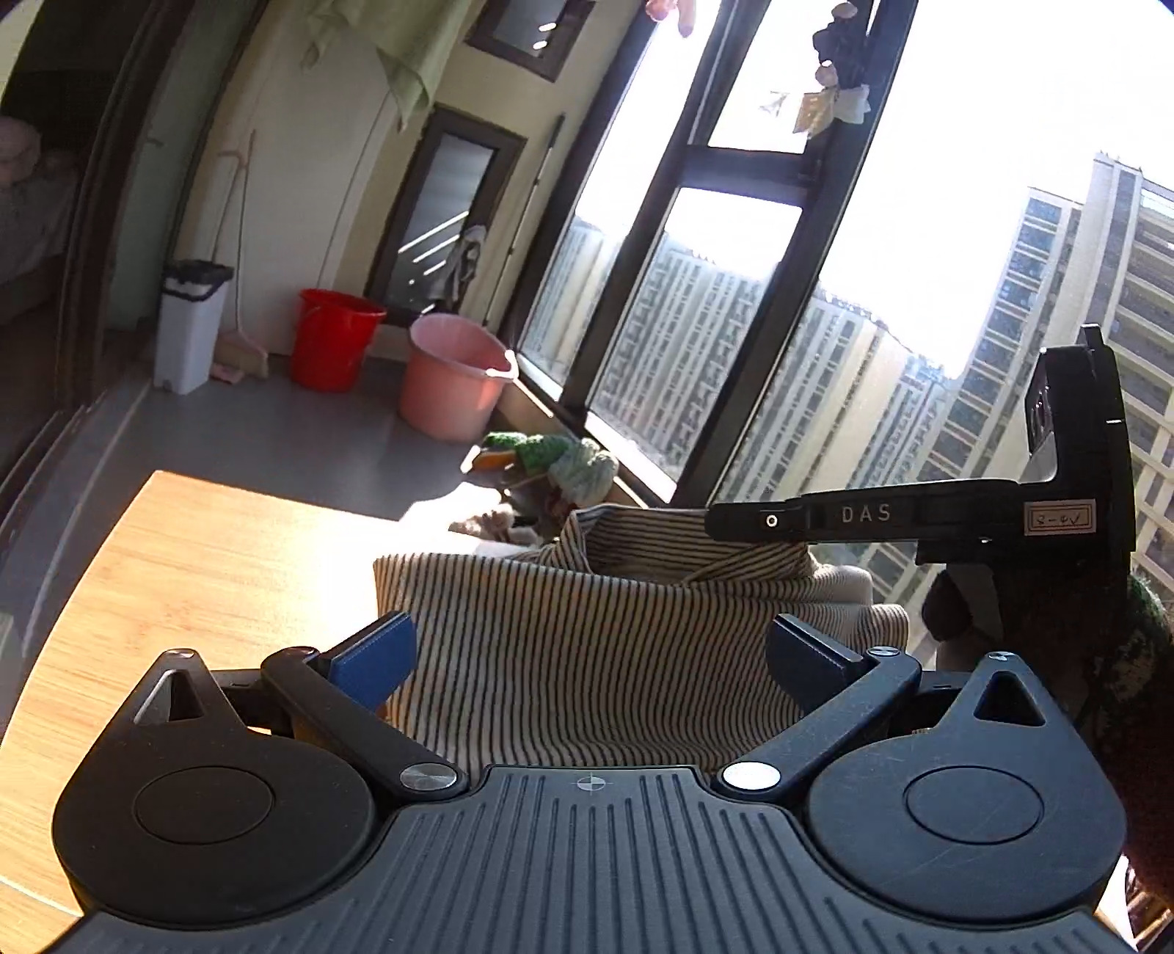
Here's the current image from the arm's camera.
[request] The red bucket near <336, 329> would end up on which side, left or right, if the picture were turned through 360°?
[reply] left
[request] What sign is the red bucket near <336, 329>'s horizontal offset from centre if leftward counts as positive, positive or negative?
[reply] positive
